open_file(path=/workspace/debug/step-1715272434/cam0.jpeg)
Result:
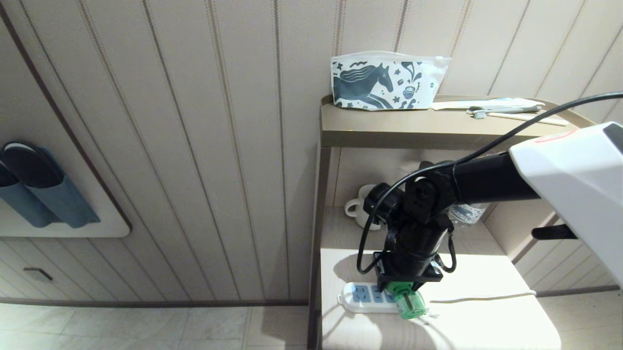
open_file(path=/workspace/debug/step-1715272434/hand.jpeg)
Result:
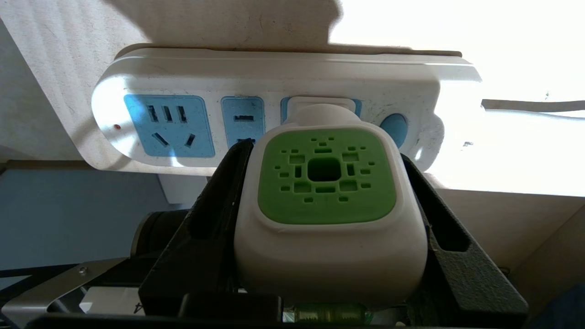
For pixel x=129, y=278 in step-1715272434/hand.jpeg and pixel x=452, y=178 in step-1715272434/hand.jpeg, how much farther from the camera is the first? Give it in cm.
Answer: The distance from the camera to pixel x=129, y=278 in step-1715272434/hand.jpeg exceeds that to pixel x=452, y=178 in step-1715272434/hand.jpeg by 17.5cm.
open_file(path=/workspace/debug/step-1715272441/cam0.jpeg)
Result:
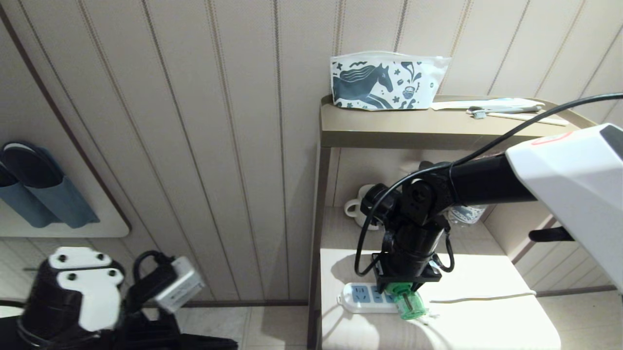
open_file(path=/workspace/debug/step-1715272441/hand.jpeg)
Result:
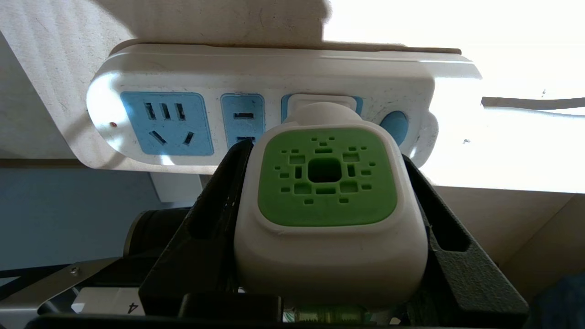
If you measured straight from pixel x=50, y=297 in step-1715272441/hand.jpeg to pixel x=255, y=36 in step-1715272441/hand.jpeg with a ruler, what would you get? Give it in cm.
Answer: Pixel x=50, y=297 in step-1715272441/hand.jpeg and pixel x=255, y=36 in step-1715272441/hand.jpeg sit about 40.9cm from each other.
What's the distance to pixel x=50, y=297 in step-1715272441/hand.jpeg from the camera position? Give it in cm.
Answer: Seen from the camera, pixel x=50, y=297 in step-1715272441/hand.jpeg lies at a depth of 34.6cm.
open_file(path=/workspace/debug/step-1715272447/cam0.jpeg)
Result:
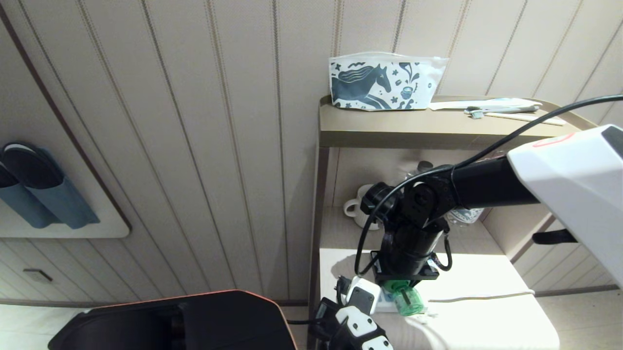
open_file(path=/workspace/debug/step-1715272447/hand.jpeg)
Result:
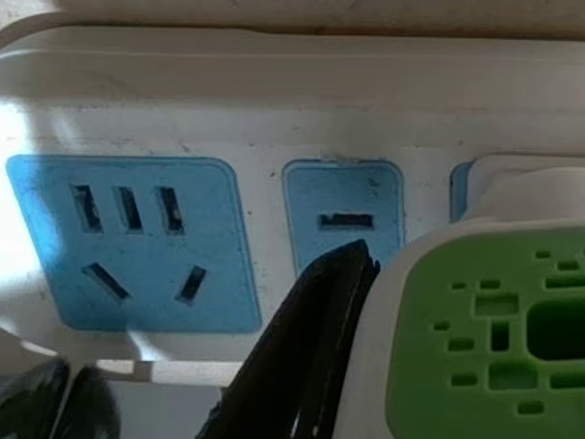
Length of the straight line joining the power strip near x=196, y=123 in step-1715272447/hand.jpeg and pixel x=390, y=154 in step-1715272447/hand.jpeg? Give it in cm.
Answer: The straight-line distance between the power strip near x=196, y=123 in step-1715272447/hand.jpeg and pixel x=390, y=154 in step-1715272447/hand.jpeg is 2.8cm.
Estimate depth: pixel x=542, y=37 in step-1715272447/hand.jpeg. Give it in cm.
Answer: Pixel x=542, y=37 in step-1715272447/hand.jpeg is at a depth of 13.5cm.
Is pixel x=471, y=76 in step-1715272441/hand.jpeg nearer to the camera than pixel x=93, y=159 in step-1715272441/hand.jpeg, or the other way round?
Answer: When pixel x=93, y=159 in step-1715272441/hand.jpeg and pixel x=471, y=76 in step-1715272441/hand.jpeg are compared by distance to the camera, the closer is pixel x=471, y=76 in step-1715272441/hand.jpeg.
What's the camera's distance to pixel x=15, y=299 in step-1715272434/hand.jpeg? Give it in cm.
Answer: The estimated depth of pixel x=15, y=299 in step-1715272434/hand.jpeg from the camera is 34.5cm.
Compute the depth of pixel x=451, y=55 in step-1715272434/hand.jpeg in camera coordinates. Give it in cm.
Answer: The z-distance from the camera to pixel x=451, y=55 in step-1715272434/hand.jpeg is 12.9cm.
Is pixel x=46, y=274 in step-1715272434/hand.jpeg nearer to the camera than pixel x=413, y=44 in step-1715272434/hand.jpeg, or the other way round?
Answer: Looking at pixel x=413, y=44 in step-1715272434/hand.jpeg and pixel x=46, y=274 in step-1715272434/hand.jpeg, what sits nearer the lens is pixel x=413, y=44 in step-1715272434/hand.jpeg.
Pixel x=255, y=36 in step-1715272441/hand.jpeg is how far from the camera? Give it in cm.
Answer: Along the camera's viewing axis, pixel x=255, y=36 in step-1715272441/hand.jpeg is 12.6cm out.
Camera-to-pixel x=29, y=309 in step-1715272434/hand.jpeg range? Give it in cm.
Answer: The camera's distance to pixel x=29, y=309 in step-1715272434/hand.jpeg comes out to 33.8cm.
